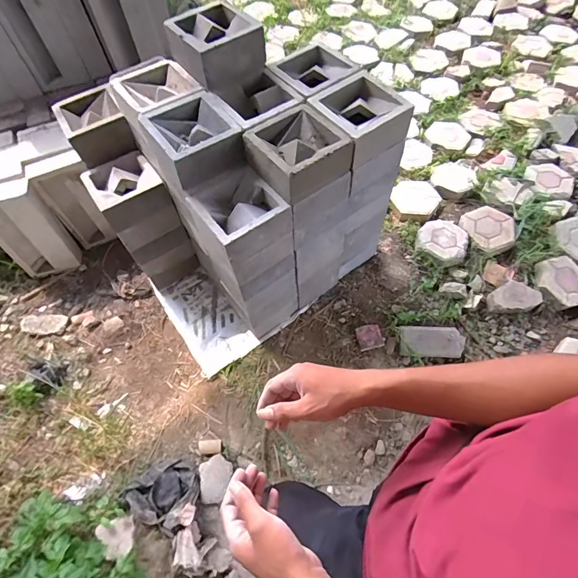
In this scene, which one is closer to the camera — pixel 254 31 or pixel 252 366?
pixel 254 31

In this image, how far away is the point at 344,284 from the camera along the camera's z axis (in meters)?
1.517

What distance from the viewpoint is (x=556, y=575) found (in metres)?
0.208

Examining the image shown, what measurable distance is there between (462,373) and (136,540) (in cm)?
109.8

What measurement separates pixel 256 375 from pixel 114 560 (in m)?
0.640

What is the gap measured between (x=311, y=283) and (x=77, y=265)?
0.984 meters

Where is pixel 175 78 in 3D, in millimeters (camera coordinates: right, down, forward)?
(-327, -605, 1093)

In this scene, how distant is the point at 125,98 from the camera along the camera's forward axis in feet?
3.339

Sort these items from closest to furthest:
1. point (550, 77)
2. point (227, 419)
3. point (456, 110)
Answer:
point (227, 419), point (456, 110), point (550, 77)

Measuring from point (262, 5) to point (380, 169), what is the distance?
5.990 ft

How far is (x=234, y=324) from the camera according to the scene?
1.443 meters

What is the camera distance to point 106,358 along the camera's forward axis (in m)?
1.415

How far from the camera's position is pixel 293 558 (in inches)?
14.66

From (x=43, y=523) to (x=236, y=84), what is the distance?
4.168ft

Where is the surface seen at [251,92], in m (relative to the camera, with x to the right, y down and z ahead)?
(-0.102, -0.534, 1.034)

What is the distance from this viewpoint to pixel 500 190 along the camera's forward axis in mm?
1663

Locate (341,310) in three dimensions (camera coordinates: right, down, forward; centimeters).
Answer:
(20.0, 8.1, 146.2)

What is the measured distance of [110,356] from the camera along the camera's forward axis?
55.92 inches

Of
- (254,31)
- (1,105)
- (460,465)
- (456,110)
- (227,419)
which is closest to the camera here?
(460,465)

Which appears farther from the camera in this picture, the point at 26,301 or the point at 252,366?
the point at 26,301

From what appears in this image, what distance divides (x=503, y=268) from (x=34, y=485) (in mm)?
1815

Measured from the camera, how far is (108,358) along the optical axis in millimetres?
1415
